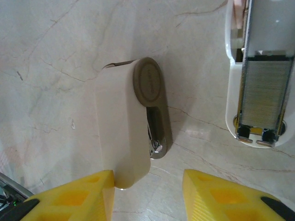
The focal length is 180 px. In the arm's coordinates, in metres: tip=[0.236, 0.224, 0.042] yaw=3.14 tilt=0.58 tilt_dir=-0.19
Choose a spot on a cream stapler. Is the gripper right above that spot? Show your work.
Cream stapler: pixel (124, 128)
Going straight down, the gripper lands at: (151, 176)
Offset right in the image ≈ -0.011 m
Offset up in the image ≈ 0.027 m
Image right, in the arm's axes = (cos(yaw), sin(yaw)) = (cos(3.14), sin(3.14)) = (-1.000, 0.002)
Image up, in the arm's axes = (-sin(yaw), cos(yaw)) = (-0.002, -1.000)
Move = offset right * image right + offset up * image up = -0.011 * (-1.000, 0.002) + 0.027 * (-0.002, -1.000) = (0.011, -0.027) m
Target = tip + move = (0.236, 0.224) + (0.011, -0.027) = (0.247, 0.197) m
Length of the move = sqrt(0.011^2 + (-0.027)^2) = 0.029 m
Lined up (within 0.02 m)? 0.029 >= 0.02, so no
